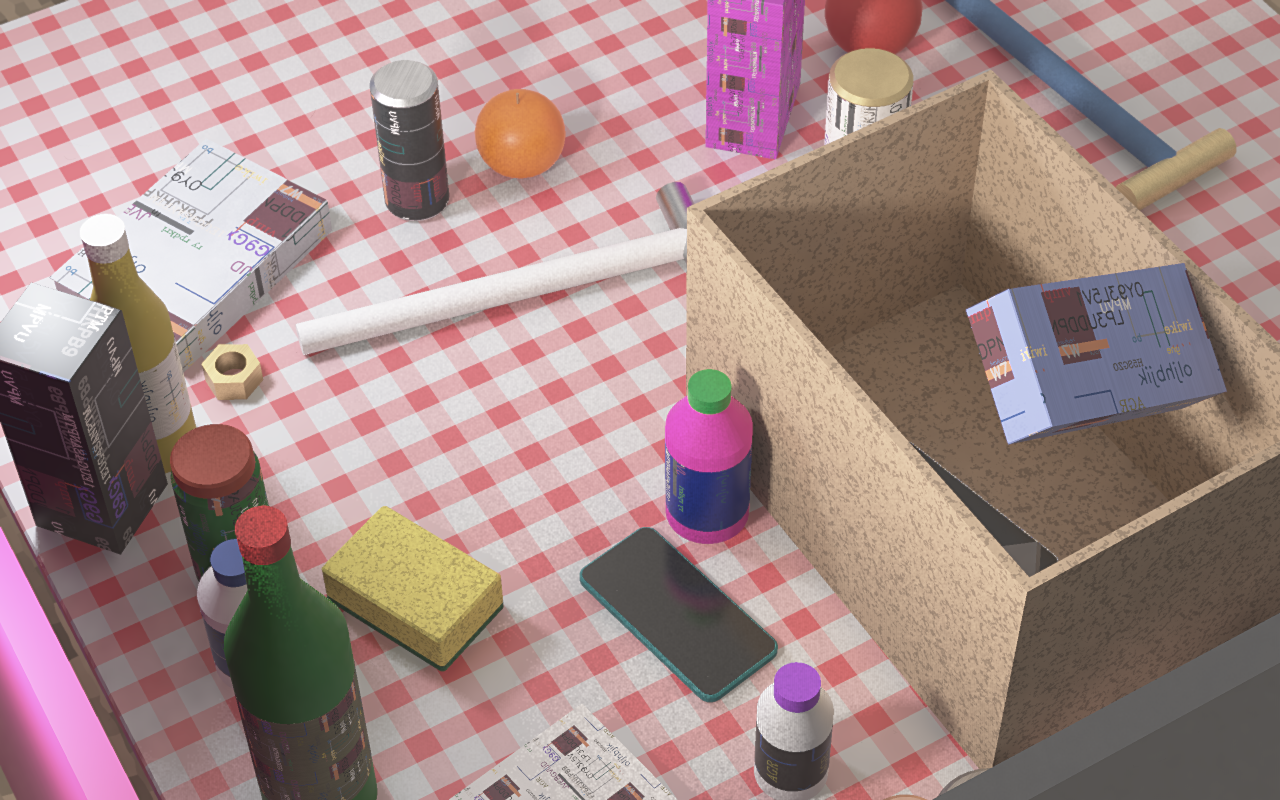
the can seen at (410, 139) camera range (m) = 1.86
the bottle seen at (294, 675) camera range (m) = 1.43
range to the phone seen at (678, 614) (m) = 1.68
viewer distance to the spot at pixel (874, 41) (m) = 2.01
the spot at pixel (566, 752) camera distance (m) = 1.58
